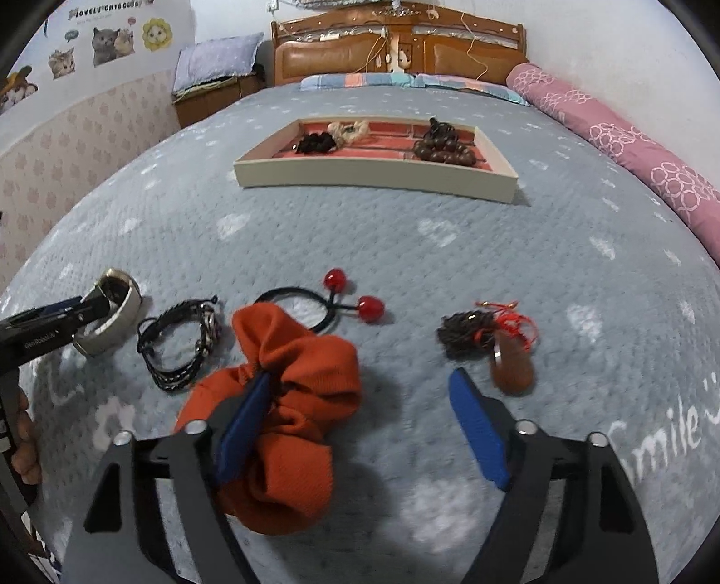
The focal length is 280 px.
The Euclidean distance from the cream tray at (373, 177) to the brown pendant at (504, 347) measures 222 millimeters.
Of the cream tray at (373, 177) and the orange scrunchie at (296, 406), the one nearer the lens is the orange scrunchie.
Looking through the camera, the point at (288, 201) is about 279 millimeters away.
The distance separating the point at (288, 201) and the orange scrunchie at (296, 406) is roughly 231 millimeters.
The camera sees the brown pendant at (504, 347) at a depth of 134 millimeters.
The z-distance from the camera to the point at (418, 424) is 121 millimeters.
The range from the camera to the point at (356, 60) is 1355 millimeters.
